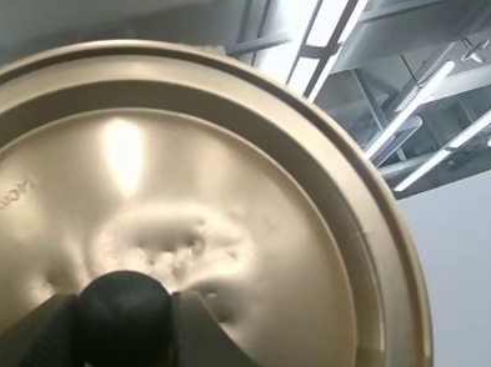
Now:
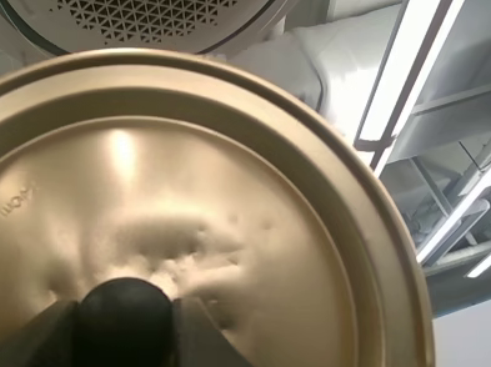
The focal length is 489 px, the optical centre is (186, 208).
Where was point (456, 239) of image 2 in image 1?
[388, 154]
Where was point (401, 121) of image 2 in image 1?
[348, 28]
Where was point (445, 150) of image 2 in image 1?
[387, 63]
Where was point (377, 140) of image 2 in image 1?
[323, 46]
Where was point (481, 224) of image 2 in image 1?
[412, 140]
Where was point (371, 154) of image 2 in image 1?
[316, 61]
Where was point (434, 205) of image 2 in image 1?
[371, 120]
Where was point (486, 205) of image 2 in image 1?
[419, 122]
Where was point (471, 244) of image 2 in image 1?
[401, 159]
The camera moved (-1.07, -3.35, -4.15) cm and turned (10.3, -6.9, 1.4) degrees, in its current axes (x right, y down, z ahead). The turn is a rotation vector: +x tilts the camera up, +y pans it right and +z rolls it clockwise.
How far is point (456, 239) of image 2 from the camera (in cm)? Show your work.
In image 1: (388, 154)
Lens distortion: small
Corrected for the turn = (388, 154) rotated by (-10.3, 6.9, -1.4) degrees = (459, 236)
Disparity in x = 459 - 456 = 3 px, too small to triangulate
Depth ≈ 350.8 cm
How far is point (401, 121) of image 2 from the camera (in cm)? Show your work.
In image 1: (348, 28)
Lens distortion: small
Corrected for the turn = (348, 28) rotated by (-10.3, 6.9, -1.4) degrees = (403, 112)
Disparity in y = 112 - 121 = -9 px, too small to triangulate
Depth ≈ 189.1 cm
